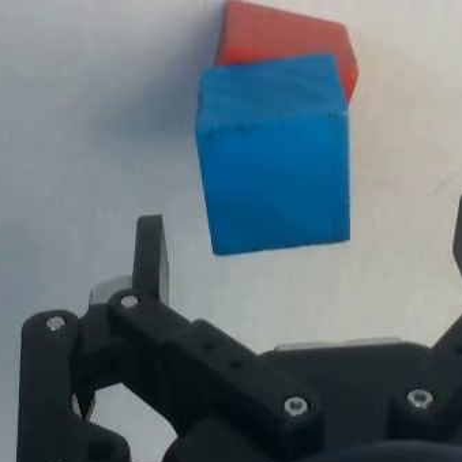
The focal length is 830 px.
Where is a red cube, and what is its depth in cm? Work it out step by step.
Location: (286, 41)
Opposite edges: (223, 28), (357, 66)
Size in the image = sqrt((357 - 223)^2 + (66 - 28)^2) = 139 px
True size: about 5.2 cm
Distance = focal length * true size / size in the image = 830 * 5.2 / 139 = 31.1 cm
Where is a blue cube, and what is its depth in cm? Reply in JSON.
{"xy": [273, 153], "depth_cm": 24.7}
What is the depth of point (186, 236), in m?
0.408
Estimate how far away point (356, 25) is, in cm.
34.1
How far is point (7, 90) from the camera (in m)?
0.361
